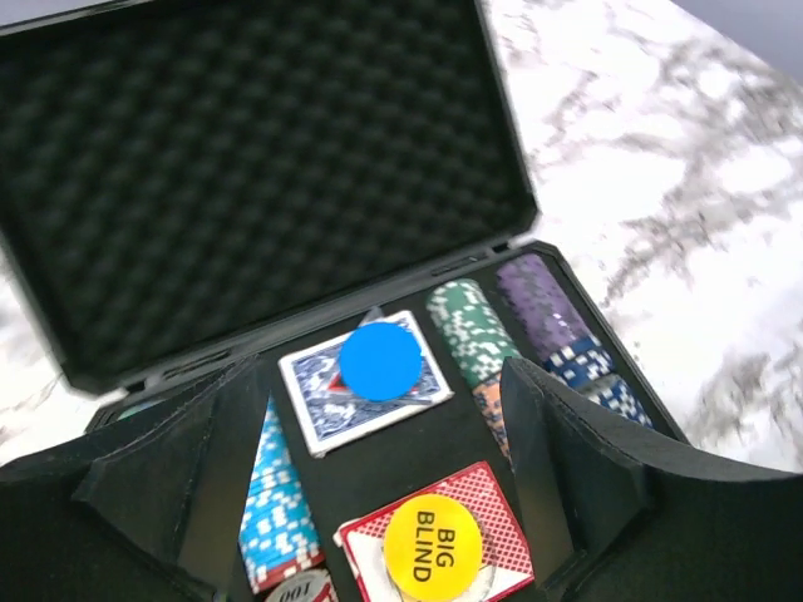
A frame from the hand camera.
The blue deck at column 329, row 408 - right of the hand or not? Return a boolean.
False
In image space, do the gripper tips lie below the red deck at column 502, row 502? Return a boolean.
False
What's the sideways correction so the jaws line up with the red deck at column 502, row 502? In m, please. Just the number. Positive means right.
0.060
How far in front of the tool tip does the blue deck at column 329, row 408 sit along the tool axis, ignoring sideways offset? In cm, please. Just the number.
6.2
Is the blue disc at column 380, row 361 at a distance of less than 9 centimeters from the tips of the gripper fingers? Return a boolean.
False
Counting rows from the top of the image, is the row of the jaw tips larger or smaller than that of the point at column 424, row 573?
Smaller
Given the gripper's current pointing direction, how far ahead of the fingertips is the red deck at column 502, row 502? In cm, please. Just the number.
1.0
